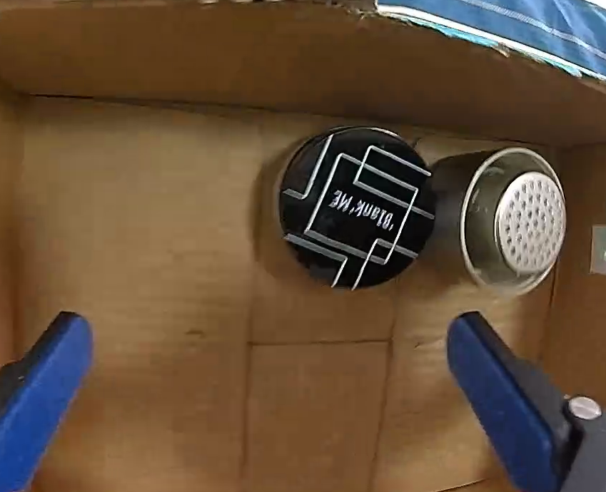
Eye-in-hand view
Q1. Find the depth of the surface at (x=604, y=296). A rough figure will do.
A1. About 21 centimetres

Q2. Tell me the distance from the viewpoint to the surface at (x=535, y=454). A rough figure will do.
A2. About 8 centimetres

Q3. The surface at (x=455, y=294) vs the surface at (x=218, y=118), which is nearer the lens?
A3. The surface at (x=218, y=118)

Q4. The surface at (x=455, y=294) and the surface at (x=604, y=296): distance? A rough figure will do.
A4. About 9 centimetres

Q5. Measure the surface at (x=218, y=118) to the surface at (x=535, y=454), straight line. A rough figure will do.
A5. About 18 centimetres

